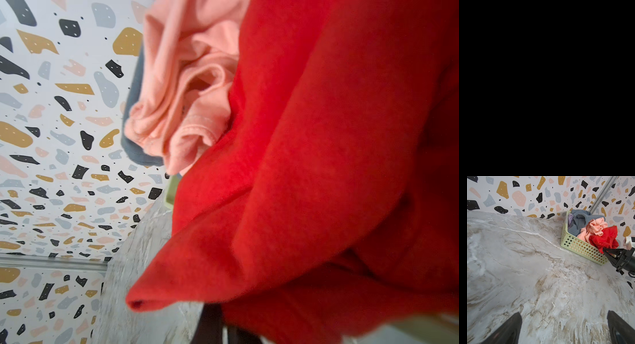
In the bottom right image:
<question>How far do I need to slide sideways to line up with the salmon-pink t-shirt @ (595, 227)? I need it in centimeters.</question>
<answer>13.5 cm to the right</answer>
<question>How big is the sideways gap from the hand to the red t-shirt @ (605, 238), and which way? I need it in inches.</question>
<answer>7.8 in to the right</answer>
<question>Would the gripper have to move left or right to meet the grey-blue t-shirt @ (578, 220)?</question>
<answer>right</answer>
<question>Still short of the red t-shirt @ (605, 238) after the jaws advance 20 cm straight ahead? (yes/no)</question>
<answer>yes</answer>
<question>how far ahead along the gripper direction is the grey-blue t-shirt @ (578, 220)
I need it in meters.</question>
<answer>0.388 m</answer>
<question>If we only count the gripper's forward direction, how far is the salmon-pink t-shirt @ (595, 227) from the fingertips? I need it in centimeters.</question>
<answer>36.4 cm</answer>
